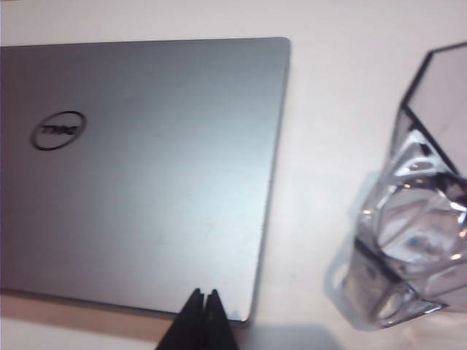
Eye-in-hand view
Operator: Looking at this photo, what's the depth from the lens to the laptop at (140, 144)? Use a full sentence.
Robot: From the viewpoint of this photo, the laptop is 22.7 centimetres away.
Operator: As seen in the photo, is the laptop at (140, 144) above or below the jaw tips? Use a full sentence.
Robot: In the photo, the laptop at (140, 144) is above the jaw tips.
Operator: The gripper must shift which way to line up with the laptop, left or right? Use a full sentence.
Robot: Aligning the TCP with the laptop requires a shift to the left.
